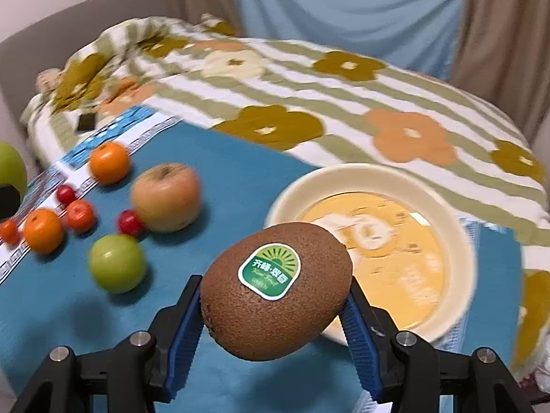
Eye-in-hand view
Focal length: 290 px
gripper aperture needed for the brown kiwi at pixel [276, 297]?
~6.1 centimeters

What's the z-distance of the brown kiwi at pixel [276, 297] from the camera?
~9.4 centimeters

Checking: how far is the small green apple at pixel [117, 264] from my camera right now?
~21.6 centimeters

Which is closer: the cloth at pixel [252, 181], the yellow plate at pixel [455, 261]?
the yellow plate

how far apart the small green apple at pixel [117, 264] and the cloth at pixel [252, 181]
~18.5 centimeters

